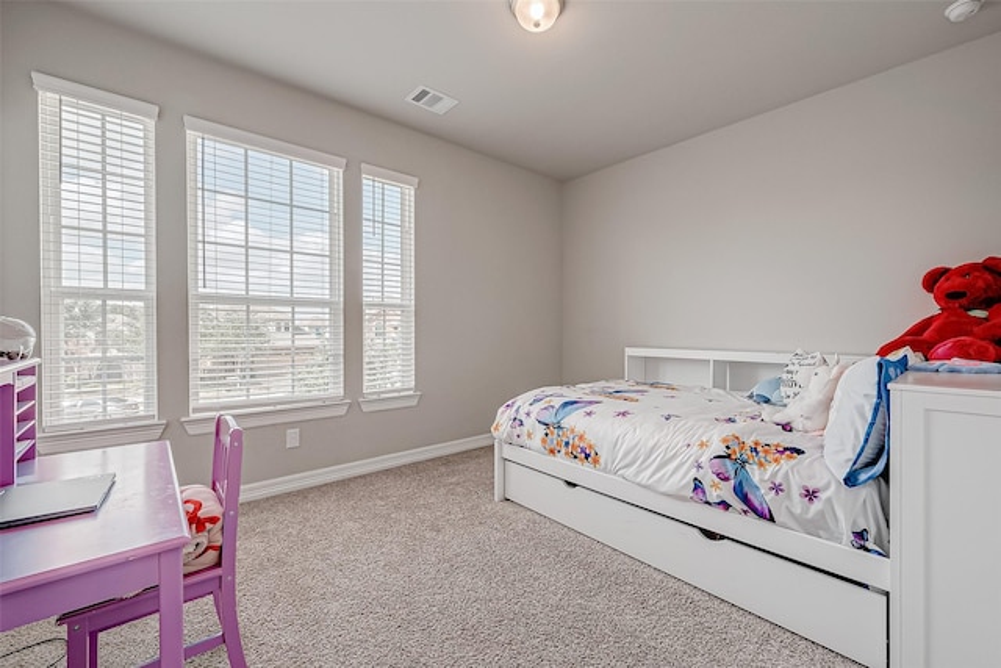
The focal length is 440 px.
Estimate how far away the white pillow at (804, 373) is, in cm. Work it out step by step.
Edge pixels: (825, 356), (782, 401)
Real size ≈ 34.8 cm
Apparent size = √((825 − 782)² + (401 − 356)²) = 62 px
Depth = focal length × real size / apparent size = 440 × 34.8 / 62 = 247.0 cm
